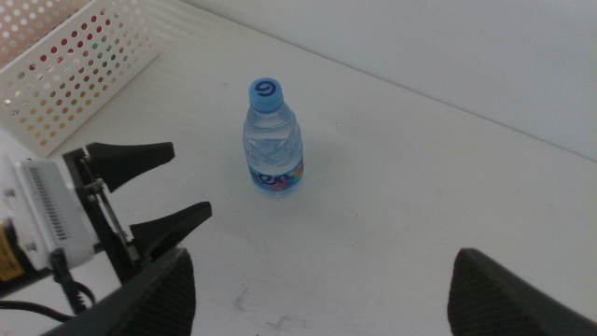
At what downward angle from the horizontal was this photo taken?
57°
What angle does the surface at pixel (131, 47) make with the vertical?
5°
